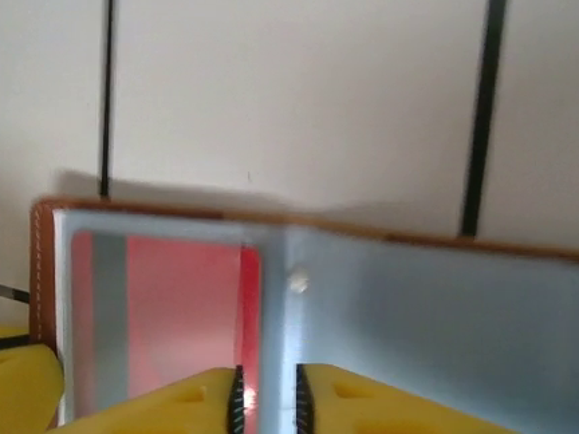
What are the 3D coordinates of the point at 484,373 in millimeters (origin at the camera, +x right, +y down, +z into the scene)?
(42, 34, 118)

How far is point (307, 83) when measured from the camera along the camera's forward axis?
0.125m

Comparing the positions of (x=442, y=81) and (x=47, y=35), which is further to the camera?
(x=47, y=35)

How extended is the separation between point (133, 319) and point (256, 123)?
6.2 cm

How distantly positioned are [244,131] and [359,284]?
0.154ft

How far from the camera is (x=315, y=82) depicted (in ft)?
0.408

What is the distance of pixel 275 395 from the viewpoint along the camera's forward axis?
13.1 cm

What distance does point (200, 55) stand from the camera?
135 millimetres

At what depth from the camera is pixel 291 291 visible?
132 millimetres

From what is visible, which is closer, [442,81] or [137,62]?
[442,81]

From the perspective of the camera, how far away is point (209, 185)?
0.139 m

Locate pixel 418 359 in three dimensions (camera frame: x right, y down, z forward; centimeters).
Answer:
(2.9, 3.2, 12.3)

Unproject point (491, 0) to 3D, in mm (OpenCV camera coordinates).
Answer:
(41, -44, 109)

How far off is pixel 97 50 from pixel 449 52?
96 millimetres

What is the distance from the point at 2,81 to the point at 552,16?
0.505ft

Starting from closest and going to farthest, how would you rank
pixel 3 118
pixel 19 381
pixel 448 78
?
pixel 448 78 → pixel 19 381 → pixel 3 118

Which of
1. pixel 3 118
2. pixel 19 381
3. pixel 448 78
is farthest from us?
pixel 3 118

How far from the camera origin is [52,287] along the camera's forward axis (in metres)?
0.148

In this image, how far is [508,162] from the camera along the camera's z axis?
112 millimetres

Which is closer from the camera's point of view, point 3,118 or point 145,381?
point 145,381

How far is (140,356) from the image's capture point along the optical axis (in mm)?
141

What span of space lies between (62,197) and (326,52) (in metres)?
0.090

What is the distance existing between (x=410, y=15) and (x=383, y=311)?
0.067 m
